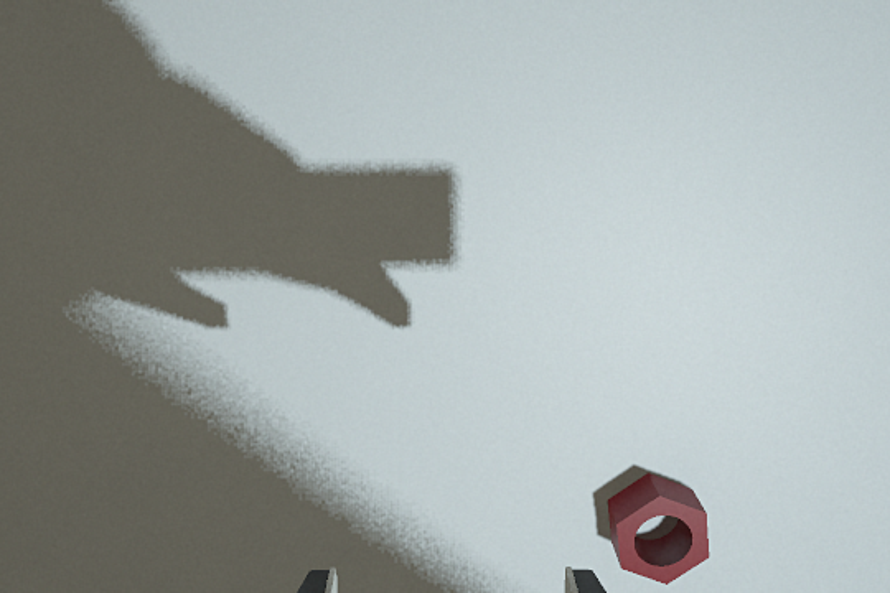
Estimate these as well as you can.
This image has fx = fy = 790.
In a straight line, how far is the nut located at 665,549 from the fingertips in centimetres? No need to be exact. ~12cm
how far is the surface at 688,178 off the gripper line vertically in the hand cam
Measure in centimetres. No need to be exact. up: 6cm
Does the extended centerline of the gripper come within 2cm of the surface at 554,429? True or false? false
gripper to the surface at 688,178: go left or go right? right
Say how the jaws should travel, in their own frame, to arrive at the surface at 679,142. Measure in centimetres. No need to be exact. right: 6cm, up: 7cm, forward: 9cm
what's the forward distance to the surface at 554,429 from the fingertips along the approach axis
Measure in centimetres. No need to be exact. ~9cm
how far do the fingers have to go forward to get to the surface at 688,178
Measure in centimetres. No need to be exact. ~9cm
